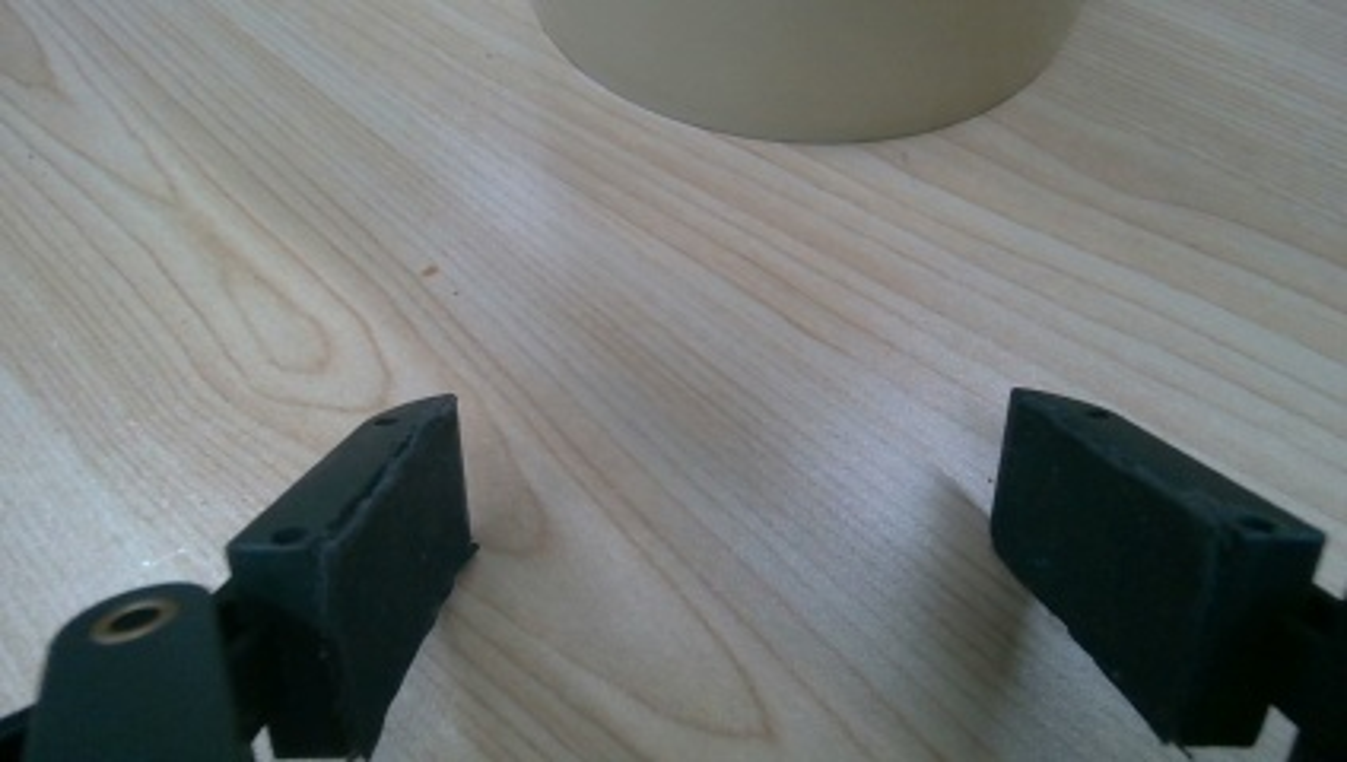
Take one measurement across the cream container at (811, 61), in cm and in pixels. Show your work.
True size ≈ 9.9 cm
Edge pixels: (582, 71), (1040, 71)
Size in the image = 1040 - 582 = 458 px
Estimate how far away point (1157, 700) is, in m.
0.063
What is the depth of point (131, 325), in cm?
12.0
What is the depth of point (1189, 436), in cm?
11.0
